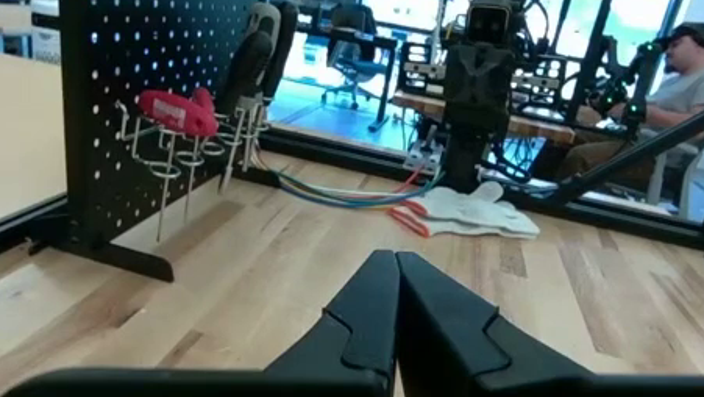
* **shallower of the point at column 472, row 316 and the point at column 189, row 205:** the point at column 472, row 316
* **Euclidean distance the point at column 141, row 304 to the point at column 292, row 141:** 369 mm
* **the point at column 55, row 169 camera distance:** 518 mm
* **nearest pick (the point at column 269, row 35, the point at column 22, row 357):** the point at column 22, row 357
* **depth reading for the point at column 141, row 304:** 348 mm
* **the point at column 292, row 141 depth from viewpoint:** 679 mm
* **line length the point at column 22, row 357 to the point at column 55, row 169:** 283 mm
